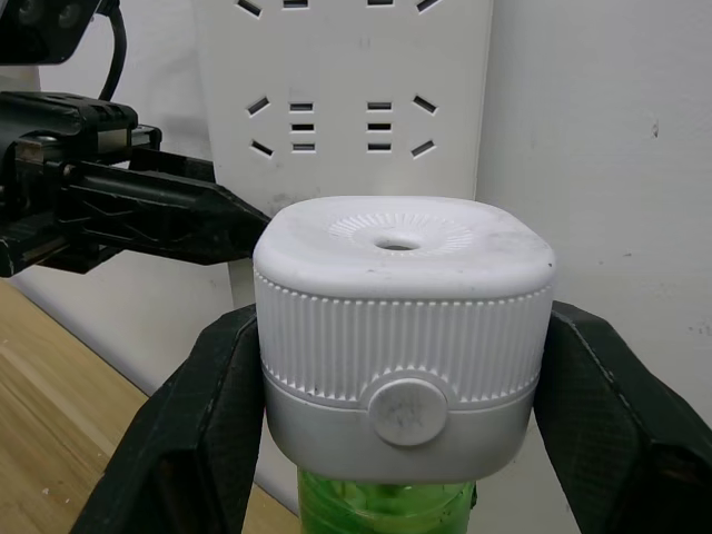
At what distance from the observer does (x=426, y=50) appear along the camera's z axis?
0.390ft

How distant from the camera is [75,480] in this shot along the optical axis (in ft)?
1.017

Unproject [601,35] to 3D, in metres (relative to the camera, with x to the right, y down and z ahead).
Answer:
(0.073, -0.070, 0.127)

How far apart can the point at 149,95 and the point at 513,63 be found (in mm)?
195

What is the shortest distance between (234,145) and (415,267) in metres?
0.095

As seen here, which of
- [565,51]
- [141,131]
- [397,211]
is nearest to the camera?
[397,211]

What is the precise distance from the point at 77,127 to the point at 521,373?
14.5 cm

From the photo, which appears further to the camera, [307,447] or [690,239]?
[690,239]

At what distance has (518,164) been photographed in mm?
152

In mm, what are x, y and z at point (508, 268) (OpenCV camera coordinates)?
(24, 0, 69)

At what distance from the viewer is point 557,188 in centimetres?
15.0

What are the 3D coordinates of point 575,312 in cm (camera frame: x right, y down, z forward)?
(4.2, 0.8, 8.4)

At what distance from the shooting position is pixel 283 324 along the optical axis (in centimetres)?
7.3

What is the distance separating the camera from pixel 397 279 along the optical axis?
0.066 meters

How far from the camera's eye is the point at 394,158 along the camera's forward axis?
134 millimetres

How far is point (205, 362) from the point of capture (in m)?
0.072

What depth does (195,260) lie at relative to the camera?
0.480 feet

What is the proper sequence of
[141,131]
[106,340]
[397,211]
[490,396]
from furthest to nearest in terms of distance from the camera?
[106,340], [141,131], [397,211], [490,396]

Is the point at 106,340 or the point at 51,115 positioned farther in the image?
the point at 106,340

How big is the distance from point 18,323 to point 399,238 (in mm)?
487

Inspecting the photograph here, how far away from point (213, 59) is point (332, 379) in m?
0.106

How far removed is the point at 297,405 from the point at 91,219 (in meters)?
0.104

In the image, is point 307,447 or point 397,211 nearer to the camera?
point 307,447
